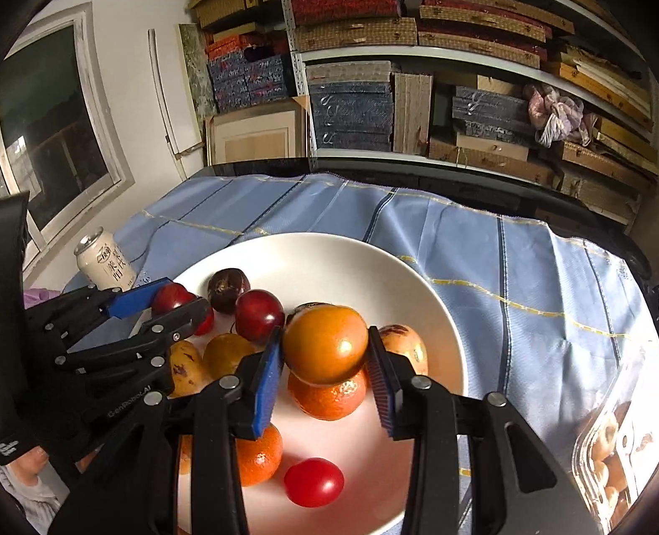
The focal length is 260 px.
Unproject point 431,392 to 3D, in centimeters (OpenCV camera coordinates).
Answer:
(3.1, 3.8, 6.8)

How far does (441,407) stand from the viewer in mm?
60

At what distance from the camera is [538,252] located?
0.784ft

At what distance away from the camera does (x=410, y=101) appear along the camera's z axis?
0.924 meters

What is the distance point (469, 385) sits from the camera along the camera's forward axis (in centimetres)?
15.4

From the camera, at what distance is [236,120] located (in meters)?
1.146

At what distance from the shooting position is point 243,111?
3.661ft

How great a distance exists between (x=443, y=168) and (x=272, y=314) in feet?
3.711

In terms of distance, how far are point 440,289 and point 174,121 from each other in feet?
5.042

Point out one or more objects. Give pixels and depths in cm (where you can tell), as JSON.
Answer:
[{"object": "window", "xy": [47, 142]}, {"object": "cherry tomato", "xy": [313, 482], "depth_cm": 9.4}, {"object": "smooth orange fruit", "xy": [326, 344], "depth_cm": 9.6}]

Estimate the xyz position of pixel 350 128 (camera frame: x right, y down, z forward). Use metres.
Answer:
(0.103, -0.670, 1.106)

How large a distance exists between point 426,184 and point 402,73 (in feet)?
1.767

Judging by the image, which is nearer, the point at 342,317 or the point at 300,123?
the point at 342,317

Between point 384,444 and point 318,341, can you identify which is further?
point 384,444

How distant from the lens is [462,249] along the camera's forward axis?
26.0cm

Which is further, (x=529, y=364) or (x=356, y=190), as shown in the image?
(x=356, y=190)

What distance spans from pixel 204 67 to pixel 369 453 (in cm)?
179.5

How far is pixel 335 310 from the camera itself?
10.7cm
